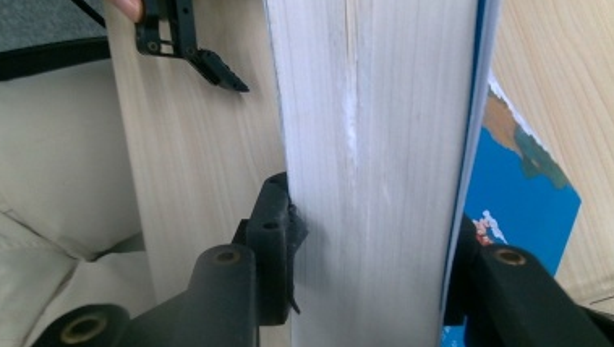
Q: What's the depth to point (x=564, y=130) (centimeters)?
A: 27.2
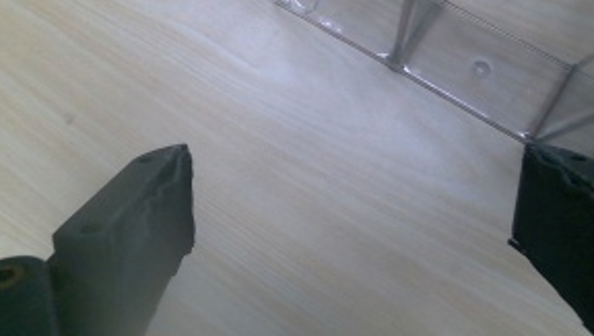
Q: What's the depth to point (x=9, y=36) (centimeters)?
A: 26.9
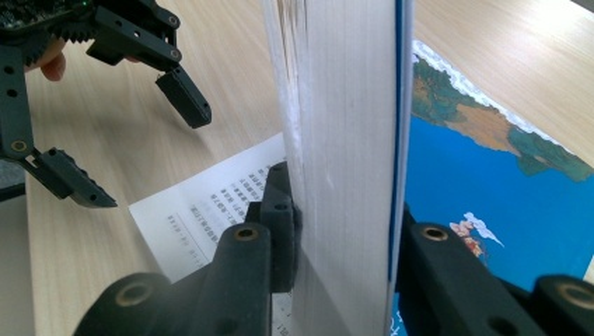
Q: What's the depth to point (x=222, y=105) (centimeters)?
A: 24.8
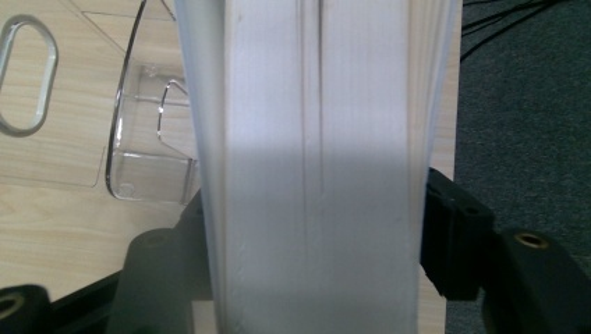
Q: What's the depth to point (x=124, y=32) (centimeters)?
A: 32.6
